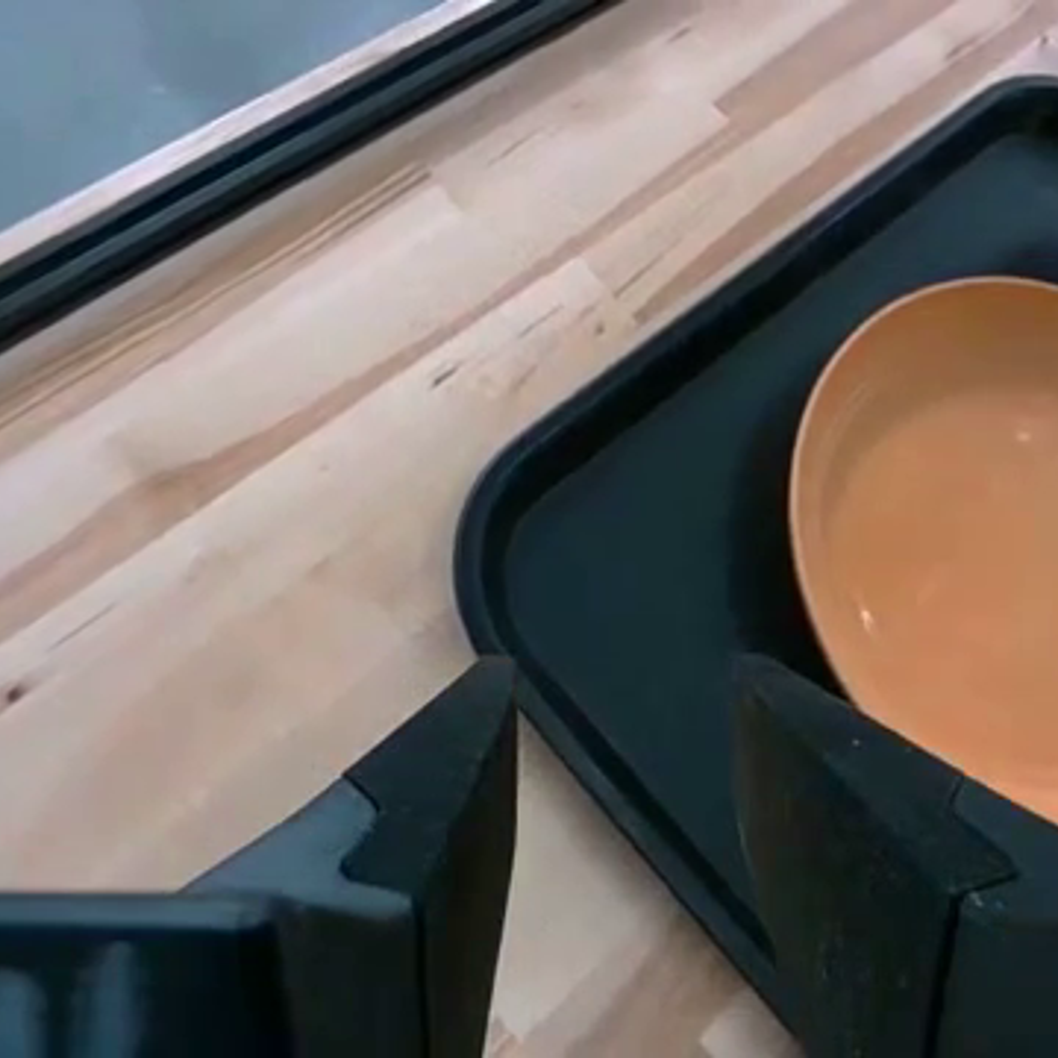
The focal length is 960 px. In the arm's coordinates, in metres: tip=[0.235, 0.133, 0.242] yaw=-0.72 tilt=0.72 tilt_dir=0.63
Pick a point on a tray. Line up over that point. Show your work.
Tray: at (621, 539)
Spot straight below the gripper: (443, 828)
Gap right in the image ≈ 0.068 m
Gap up in the image ≈ 0.115 m
Image right, in the arm's axes = (cos(yaw), sin(yaw)) = (cos(-0.72), sin(-0.72)) = (0.752, -0.659)
Image up, in the arm's axes = (-sin(yaw), cos(yaw)) = (0.659, 0.752)
Move = gap right × image right + gap up × image up = 0.068 × (0.752, -0.659) + 0.115 × (0.659, 0.752) = (0.127, 0.042) m
Goal = tip + move = (0.235, 0.133) + (0.127, 0.042) = (0.362, 0.175) m
Distance to move = √(0.127² + 0.042²) = 0.134 m
Already lined up (within 0.02 m)? 0.134 ≥ 0.02, so no
